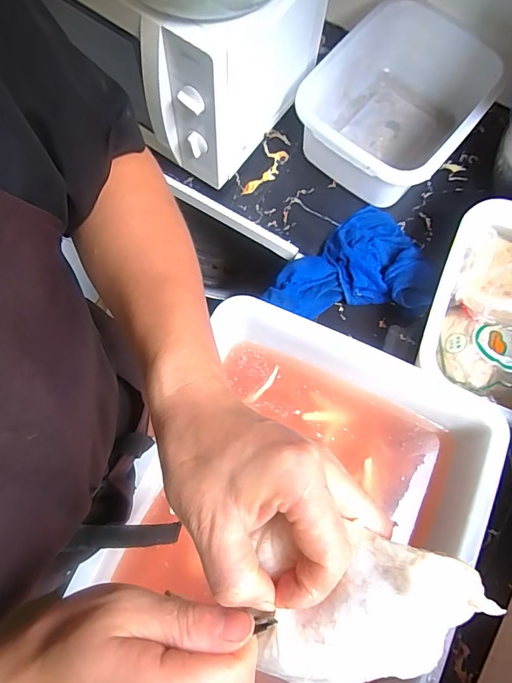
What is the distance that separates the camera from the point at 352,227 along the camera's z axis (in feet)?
2.417

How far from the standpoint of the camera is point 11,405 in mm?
216

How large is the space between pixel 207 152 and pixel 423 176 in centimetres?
31.9

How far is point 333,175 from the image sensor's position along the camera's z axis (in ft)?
2.488

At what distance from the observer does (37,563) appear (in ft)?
0.823

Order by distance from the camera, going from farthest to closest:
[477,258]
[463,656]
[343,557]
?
1. [477,258]
2. [463,656]
3. [343,557]

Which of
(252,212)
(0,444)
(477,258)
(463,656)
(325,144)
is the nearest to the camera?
(0,444)

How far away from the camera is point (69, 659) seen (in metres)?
0.158

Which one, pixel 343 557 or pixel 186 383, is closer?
pixel 343 557

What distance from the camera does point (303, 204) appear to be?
765 millimetres

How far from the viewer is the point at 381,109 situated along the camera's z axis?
2.639ft

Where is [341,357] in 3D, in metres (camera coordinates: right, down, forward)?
(0.105, 0.026, 0.543)

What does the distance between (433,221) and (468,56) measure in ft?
0.780

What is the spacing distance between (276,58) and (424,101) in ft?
0.904

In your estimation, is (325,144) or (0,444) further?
(325,144)

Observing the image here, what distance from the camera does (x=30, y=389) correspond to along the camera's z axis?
222 millimetres

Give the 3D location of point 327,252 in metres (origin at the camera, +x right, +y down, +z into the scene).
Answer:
(0.111, -0.133, 0.714)

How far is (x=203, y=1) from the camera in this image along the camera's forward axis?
517 mm

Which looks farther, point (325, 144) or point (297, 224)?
point (297, 224)

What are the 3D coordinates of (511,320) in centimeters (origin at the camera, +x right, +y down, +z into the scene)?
(33.3, -2.1, 58.4)

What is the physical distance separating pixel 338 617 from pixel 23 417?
7.40 inches

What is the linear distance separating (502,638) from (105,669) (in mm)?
505

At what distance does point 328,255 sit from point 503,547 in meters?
0.490
